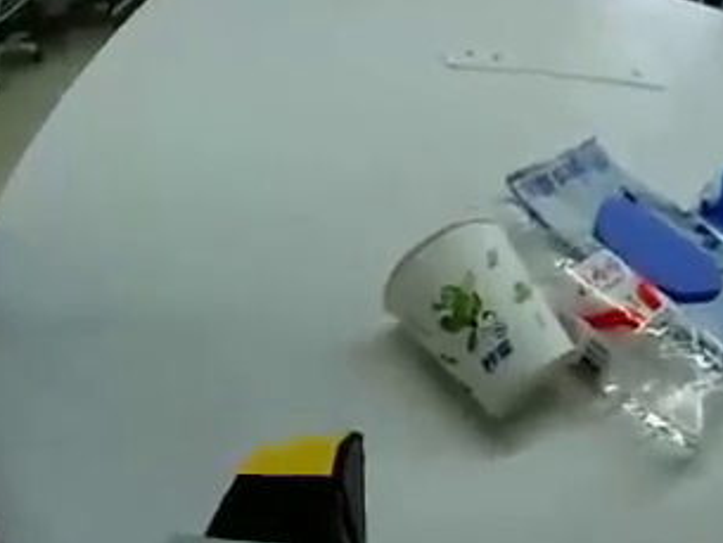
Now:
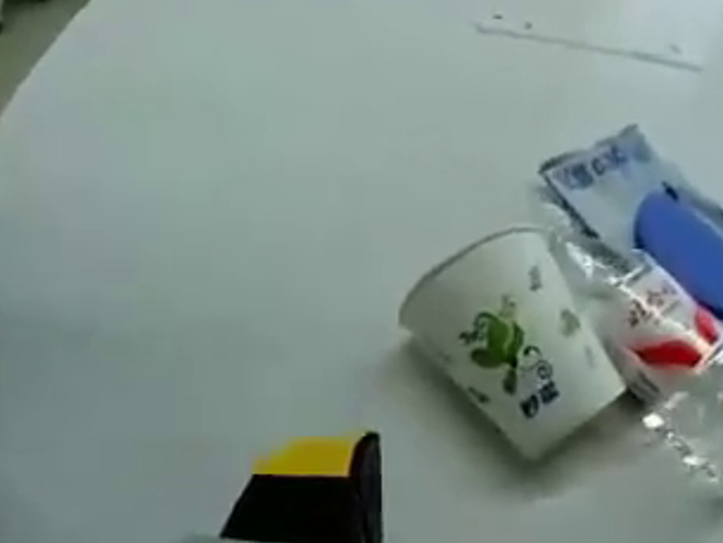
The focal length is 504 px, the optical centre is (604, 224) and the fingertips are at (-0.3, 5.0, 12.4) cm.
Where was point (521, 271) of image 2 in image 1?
[481, 252]
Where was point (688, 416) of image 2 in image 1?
[643, 382]
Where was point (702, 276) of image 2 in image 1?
[658, 265]
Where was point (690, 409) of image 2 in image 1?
[645, 375]
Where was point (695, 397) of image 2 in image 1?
[648, 363]
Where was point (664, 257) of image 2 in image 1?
[621, 249]
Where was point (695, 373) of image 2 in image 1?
[640, 336]
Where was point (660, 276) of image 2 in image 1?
[608, 257]
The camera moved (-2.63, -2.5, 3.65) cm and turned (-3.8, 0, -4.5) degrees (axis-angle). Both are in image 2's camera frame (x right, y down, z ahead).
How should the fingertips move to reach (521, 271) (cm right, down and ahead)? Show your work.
Match in image 1: (481, 252)
Lens distortion: small
Without the rotation = (481, 252) rotated by (3.8, 0, 4.5) degrees = (481, 209)
Disparity in y = 209 - 271 = -62 px
Pixels from centre = 209 - 224 = -15 px
Depth = (focal length · move down - pixels from centre · move ahead) / disparity = (504 · (-2.5) - (-15) · 3.65) / (-62) = (-1260 - (-54.75)) / (-62) = -1205.25 / (-62) = 19.4 cm
Right of the camera = (x - centre x) · depth / focal length = (521 - 604) · 19.4 / 504 = -3.2 cm
Down from the camera = (y - centre y) · depth / focal length = (271 - 224) · 19.4 / 504 = 1.8 cm
From the fingertips = (right, down, depth) - fingertips = (-3.2, 1.8, 19.4) - (-0.3, 5.0, 12.4) = (-2.9, -3.2, 7.0) cm
Between the fingers? no
